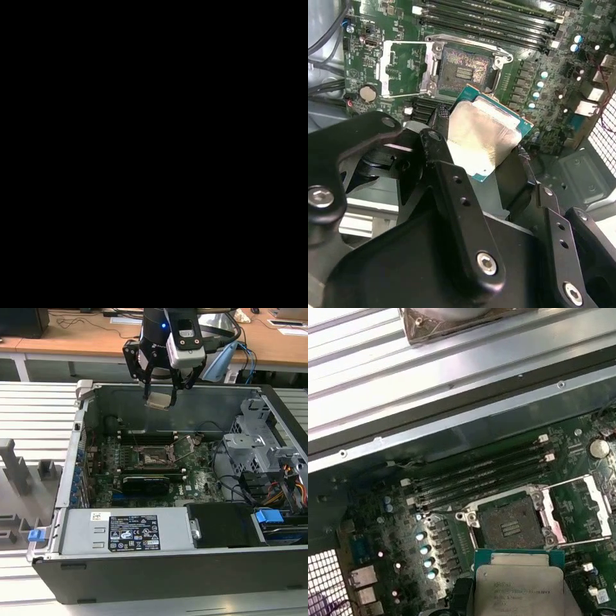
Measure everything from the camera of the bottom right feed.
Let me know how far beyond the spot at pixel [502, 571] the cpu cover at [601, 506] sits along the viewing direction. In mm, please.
120 mm
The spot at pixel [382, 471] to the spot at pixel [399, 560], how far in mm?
95 mm
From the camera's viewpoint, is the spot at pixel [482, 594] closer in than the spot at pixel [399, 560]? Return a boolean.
True
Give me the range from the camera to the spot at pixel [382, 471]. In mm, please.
323 mm
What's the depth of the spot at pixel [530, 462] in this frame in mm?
328 mm
